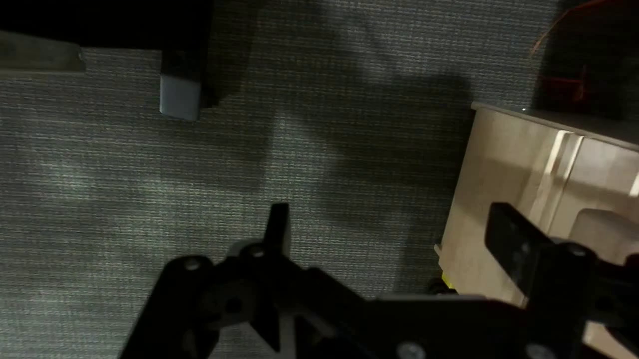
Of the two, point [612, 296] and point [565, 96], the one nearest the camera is point [612, 296].
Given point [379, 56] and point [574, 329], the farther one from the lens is point [379, 56].
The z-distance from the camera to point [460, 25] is 809 mm.
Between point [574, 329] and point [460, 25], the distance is 860 mm.
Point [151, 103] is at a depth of 817 mm.
